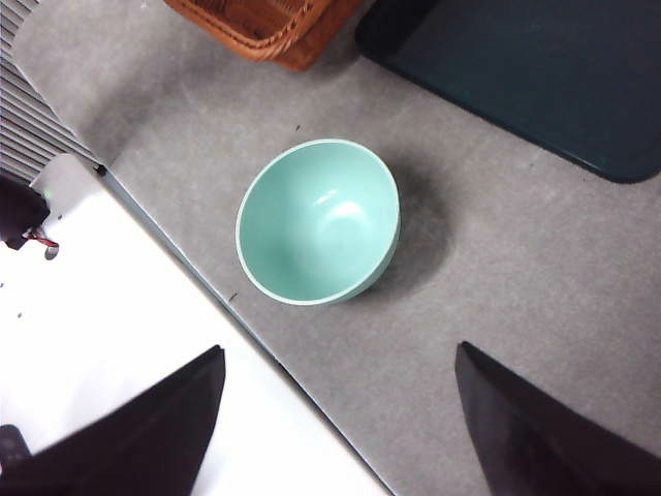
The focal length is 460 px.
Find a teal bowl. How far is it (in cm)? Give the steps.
Location: (317, 222)
Endpoints: (317, 141), (317, 303)
Apparent size = 303 - 141 = 162 px
Physical size ≈ 11.8 cm
Depth = focal length * physical size / apparent size = 460 * 11.8 / 162 = 33.5 cm
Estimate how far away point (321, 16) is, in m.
0.383
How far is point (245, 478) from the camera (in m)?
0.334
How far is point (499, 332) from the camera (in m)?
0.304
